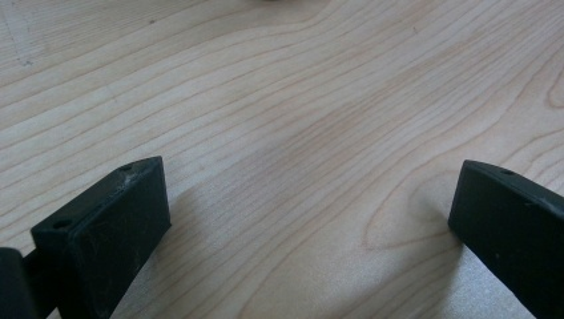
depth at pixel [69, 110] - 11.4 cm.
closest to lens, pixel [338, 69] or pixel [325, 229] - Pixel [325, 229].
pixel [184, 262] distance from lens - 9.1 cm.
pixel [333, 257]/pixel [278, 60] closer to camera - Pixel [333, 257].
